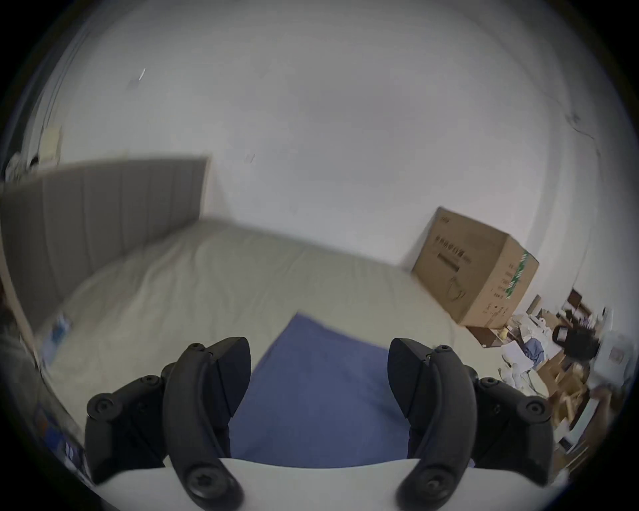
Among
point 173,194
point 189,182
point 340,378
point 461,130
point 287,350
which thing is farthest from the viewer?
point 461,130

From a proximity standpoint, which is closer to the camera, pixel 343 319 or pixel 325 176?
pixel 343 319

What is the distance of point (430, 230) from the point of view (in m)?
1.18

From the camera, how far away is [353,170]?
3.360 ft

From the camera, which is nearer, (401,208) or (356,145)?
(356,145)

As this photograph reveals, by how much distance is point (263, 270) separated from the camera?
712 mm

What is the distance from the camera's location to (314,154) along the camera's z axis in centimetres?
98.3

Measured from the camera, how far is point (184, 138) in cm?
88.1

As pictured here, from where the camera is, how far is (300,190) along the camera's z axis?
1067 mm

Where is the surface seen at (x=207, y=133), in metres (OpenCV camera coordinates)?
(-0.707, -0.771, 0.890)

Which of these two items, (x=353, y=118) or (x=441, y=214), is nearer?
(x=353, y=118)

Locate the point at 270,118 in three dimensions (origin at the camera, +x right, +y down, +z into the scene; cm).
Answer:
(-28.7, -79.9, 88.5)

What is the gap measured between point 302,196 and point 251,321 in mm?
814

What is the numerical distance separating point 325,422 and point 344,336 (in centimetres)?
26.8

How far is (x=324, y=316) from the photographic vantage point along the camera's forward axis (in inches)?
22.81

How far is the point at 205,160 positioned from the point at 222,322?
96.5 cm

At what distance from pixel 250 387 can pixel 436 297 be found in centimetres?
106.0

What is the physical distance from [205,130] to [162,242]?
0.77 metres

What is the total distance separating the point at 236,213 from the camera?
110.6cm

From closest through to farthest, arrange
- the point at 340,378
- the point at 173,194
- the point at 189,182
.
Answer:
the point at 340,378
the point at 173,194
the point at 189,182

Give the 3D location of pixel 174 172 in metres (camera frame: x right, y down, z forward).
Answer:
(-0.671, -0.390, 0.649)

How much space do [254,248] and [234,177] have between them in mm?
520

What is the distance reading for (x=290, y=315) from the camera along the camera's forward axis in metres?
0.54
